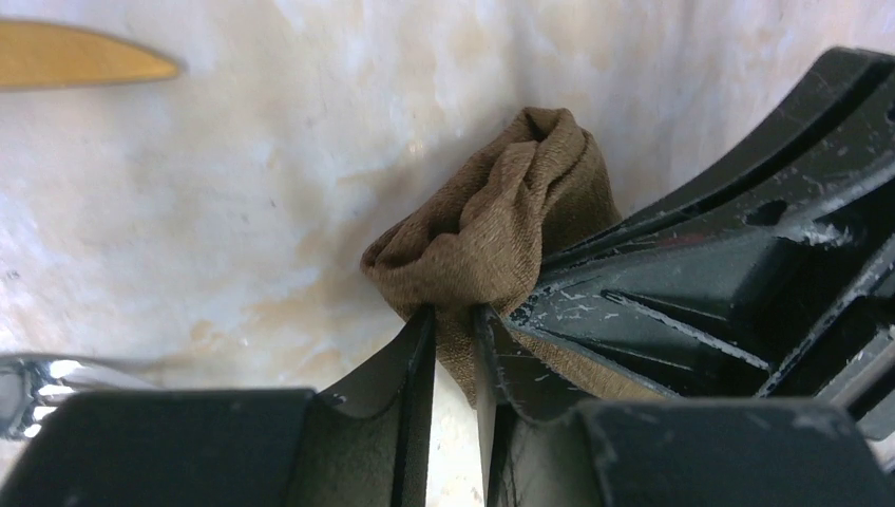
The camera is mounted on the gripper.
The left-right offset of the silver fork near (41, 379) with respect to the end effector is 10 centimetres left.
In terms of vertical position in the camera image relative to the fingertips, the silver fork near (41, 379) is further down.
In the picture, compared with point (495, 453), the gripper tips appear higher.
